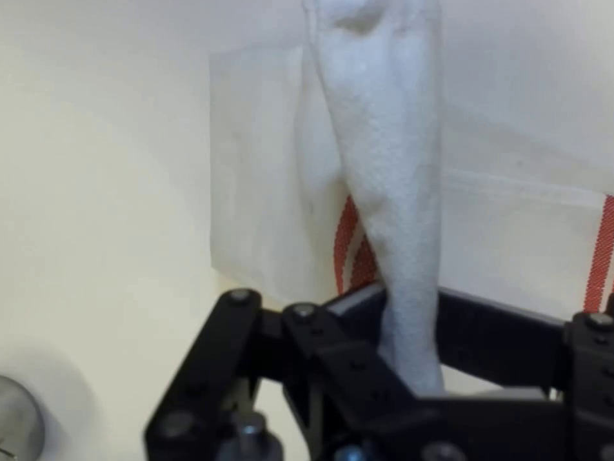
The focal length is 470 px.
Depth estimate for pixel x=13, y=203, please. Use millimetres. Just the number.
373
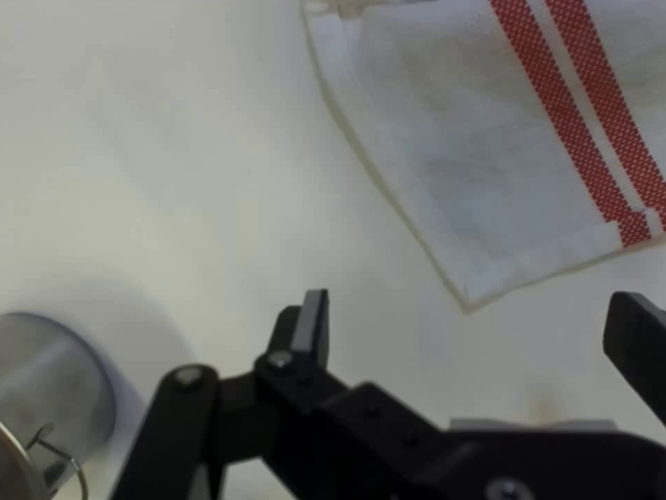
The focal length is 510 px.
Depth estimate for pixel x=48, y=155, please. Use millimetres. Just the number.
242
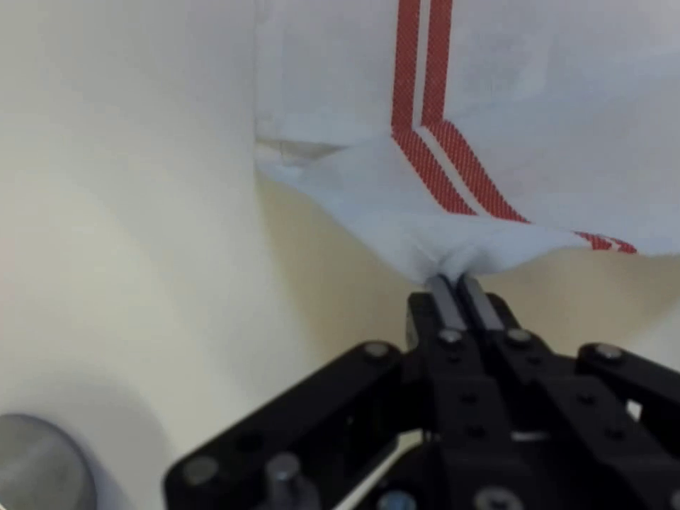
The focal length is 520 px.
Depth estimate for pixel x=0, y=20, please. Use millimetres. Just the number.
270
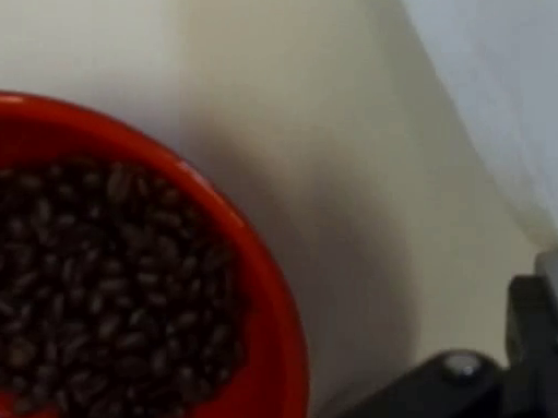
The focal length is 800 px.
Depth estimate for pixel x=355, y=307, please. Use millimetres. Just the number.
283
